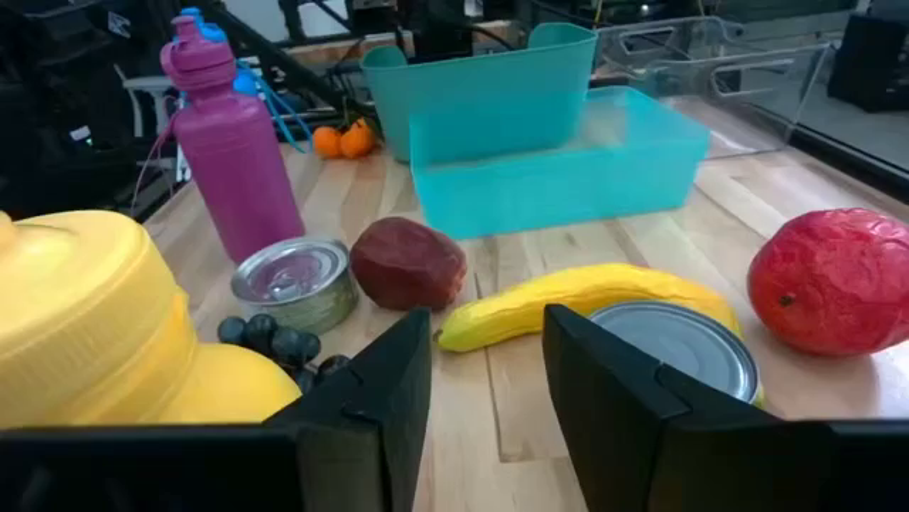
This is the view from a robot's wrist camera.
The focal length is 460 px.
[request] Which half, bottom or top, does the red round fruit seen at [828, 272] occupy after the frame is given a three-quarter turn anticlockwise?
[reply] Bottom.
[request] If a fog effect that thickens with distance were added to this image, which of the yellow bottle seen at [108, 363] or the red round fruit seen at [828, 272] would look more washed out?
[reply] The red round fruit.
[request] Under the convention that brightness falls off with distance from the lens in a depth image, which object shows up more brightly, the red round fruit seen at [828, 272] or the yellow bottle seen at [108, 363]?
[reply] The yellow bottle.
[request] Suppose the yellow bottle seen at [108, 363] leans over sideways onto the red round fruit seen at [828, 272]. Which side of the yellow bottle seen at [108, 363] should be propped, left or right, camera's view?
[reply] Right.
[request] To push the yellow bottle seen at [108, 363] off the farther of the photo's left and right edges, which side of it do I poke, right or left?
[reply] Left.
